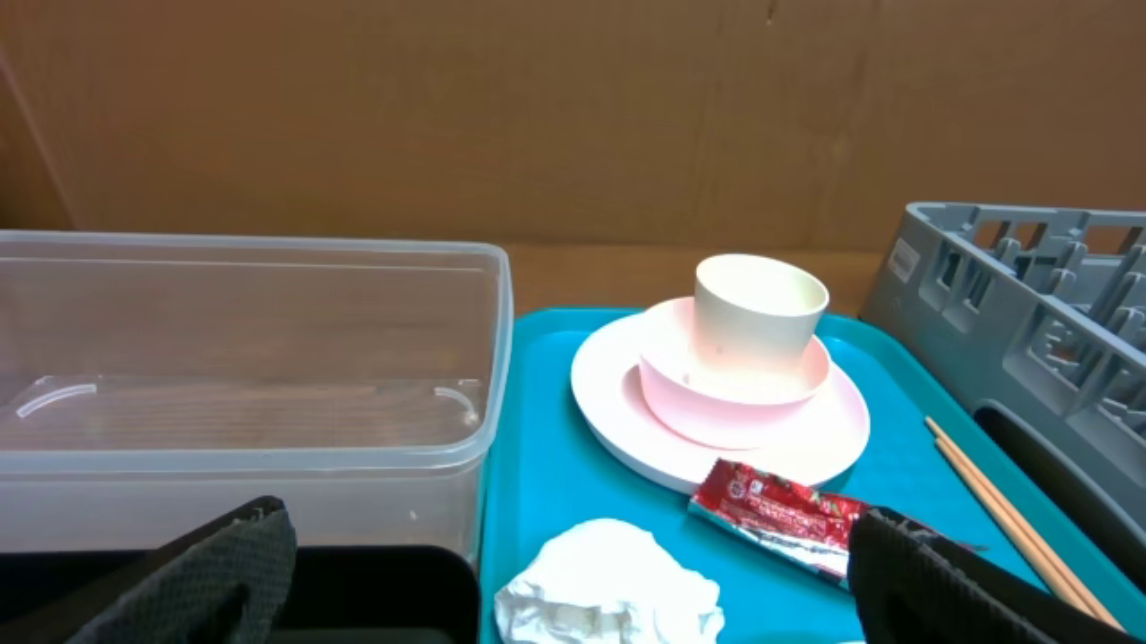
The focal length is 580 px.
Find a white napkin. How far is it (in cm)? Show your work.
Location: (602, 589)
Edge pixels: (513, 581), (709, 581)
Apparent size = 709 - 513 = 196 px
Physical size: about 8.0 cm
Distance from the camera = focal length * physical size / apparent size = 580 * 8.0 / 196 = 23.7 cm
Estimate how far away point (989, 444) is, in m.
0.350
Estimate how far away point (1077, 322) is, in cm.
31.1
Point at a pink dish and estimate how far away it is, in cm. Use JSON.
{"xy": [726, 419], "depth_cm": 32.5}
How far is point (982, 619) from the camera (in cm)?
6.6
